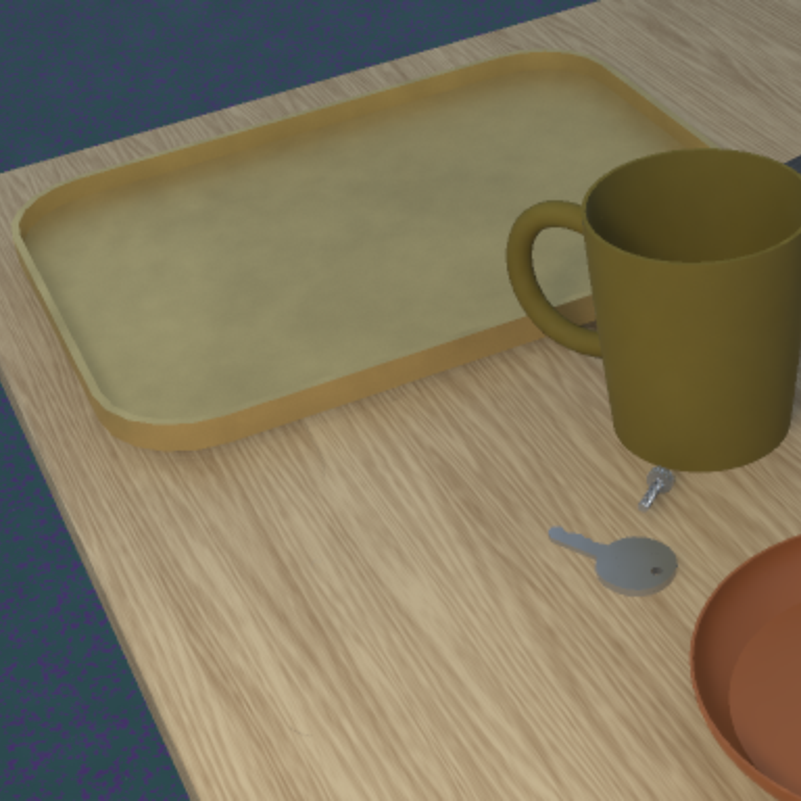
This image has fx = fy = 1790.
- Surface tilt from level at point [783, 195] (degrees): 87 degrees
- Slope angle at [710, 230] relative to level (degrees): 86 degrees
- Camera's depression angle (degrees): 35 degrees
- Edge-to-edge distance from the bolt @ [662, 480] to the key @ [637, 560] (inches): 0.5 inches
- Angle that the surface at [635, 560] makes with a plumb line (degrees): 90 degrees
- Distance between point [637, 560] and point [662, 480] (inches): 1.6 inches
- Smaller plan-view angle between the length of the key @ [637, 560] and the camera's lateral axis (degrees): 20 degrees
